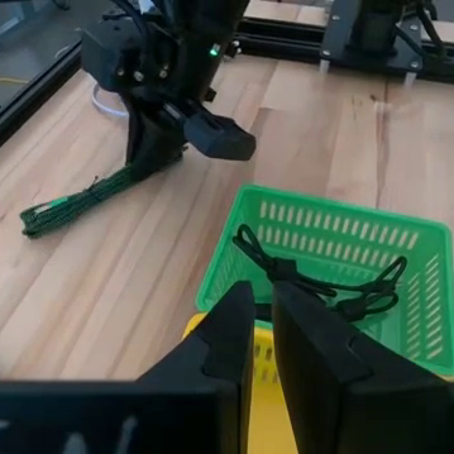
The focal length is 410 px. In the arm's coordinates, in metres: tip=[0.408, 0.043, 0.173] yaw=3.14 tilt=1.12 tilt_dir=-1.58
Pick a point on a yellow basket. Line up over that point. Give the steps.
Yellow basket: at (269, 424)
Where the gripper would land: below the image
Offset right in the image ≈ 0.017 m
Offset up in the image ≈ 0.028 m
Image right, in the arm's axes = (cos(yaw), sin(yaw)) = (cos(3.14), sin(3.14)) = (-1.000, 0.002)
Image up, in the arm's axes = (-sin(yaw), cos(yaw)) = (-0.002, -1.000)
Move = offset right * image right + offset up * image up = 0.017 * (-1.000, 0.002) + 0.028 * (-0.002, -1.000) = (-0.017, -0.028) m
New position = tip + move = (0.408, 0.043) + (-0.017, -0.028) = (0.391, 0.015) m
Distance to move = sqrt((-0.017)^2 + (-0.028)^2) = 0.033 m
Lined up already (within 0.02 m)? 0.033 >= 0.02, so no
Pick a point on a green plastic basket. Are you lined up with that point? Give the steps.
Green plastic basket: at (343, 239)
Where the gripper would land: below the image
Offset right in the image ≈ 0.079 m
Offset up in the image ≈ 0.152 m
Image right, in the arm's axes = (cos(yaw), sin(yaw)) = (cos(3.14), sin(3.14)) = (-1.000, 0.002)
Image up, in the arm's axes = (-sin(yaw), cos(yaw)) = (-0.002, -1.000)
Move = offset right * image right + offset up * image up = 0.079 * (-1.000, 0.002) + 0.152 * (-0.002, -1.000) = (-0.079, -0.152) m
New position = tip + move = (0.408, 0.043) + (-0.079, -0.152) = (0.329, -0.109) m
Distance to move = sqrt((-0.079)^2 + (-0.152)^2) = 0.171 m
Lined up (within 0.02 m)? 0.171 >= 0.02, so no
